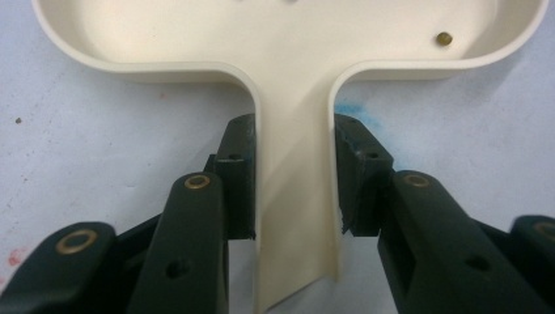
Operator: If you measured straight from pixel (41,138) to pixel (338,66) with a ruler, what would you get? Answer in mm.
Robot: 119
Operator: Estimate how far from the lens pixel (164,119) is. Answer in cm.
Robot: 11.3
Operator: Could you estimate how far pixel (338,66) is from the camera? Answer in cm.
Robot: 10.3
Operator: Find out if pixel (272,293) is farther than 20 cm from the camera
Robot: no
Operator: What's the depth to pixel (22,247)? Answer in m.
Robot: 0.109
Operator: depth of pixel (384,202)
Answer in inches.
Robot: 2.9
